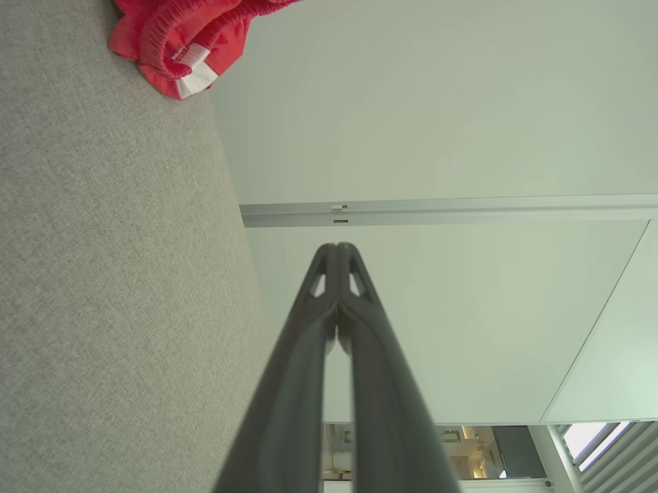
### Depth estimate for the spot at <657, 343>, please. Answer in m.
1.113

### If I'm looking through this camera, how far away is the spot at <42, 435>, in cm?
15.5

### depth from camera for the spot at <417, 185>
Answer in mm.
742

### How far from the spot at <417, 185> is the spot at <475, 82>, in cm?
22.8

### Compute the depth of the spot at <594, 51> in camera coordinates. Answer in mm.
564

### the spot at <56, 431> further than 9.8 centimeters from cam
Yes.

